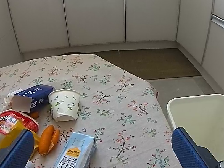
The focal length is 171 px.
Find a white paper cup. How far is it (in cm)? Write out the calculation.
Pixel: (65, 104)
Edge pixels: (50, 105), (79, 104)
Size in the image = √((79 - 50)² + (105 - 104)²) = 29 px
Actual size ≈ 7.3 cm
Depth = focal length × actual size / size in the image = 171 × 7.3 / 29 = 43.0 cm
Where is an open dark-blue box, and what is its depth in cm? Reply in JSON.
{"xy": [33, 97], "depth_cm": 37.2}
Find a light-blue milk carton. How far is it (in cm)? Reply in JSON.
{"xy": [73, 162], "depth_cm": 27.8}
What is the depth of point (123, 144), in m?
0.341
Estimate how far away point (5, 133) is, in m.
0.303
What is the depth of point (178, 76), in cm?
96.5
